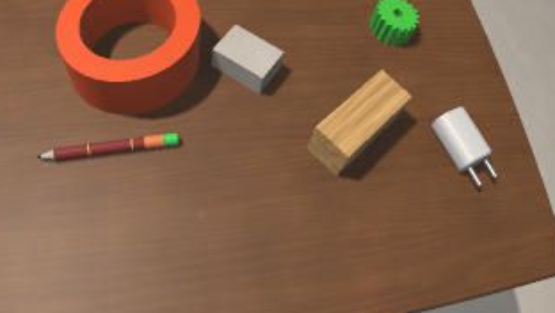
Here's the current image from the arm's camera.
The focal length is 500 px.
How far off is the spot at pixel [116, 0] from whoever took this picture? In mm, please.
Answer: 389 millimeters
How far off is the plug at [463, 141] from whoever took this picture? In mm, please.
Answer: 388 millimeters
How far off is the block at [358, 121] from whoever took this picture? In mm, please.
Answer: 367 millimeters
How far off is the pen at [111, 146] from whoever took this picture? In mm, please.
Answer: 360 millimeters
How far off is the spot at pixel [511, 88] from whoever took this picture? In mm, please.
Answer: 1287 millimeters
